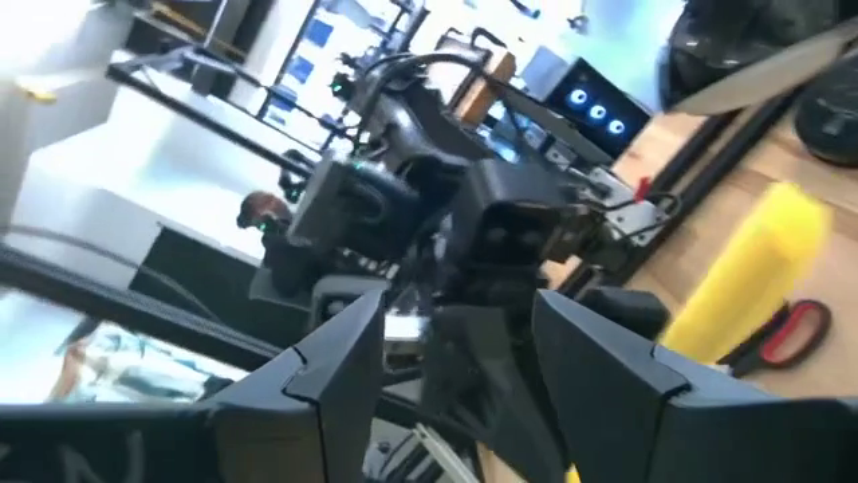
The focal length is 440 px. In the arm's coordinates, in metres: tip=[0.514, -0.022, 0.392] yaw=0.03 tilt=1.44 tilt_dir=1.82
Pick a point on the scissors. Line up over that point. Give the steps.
Scissors: pixel (787, 340)
Going straight down, the gripper lands: right of the picture
Offset right in the picture ≈ -0.022 m
Offset up in the picture ≈ 0.188 m
Picture right, in the arm's axes = (cos(yaw), sin(yaw)) = (cos(0.03), sin(0.03)) = (1.000, 0.030)
Picture up, in the arm's axes = (-sin(yaw), cos(yaw)) = (-0.030, 1.000)
Move = offset right × picture right + offset up × picture up = -0.022 × (1.000, 0.030) + 0.188 × (-0.030, 1.000) = (-0.028, 0.187) m
Target = tip + move = (0.514, -0.022) + (-0.028, 0.187) = (0.486, 0.165) m
Distance to move = √((-0.028)² + 0.187²) = 0.189 m
Lined up to begin with (within 0.02 m)? 0.189 ≥ 0.02, so no
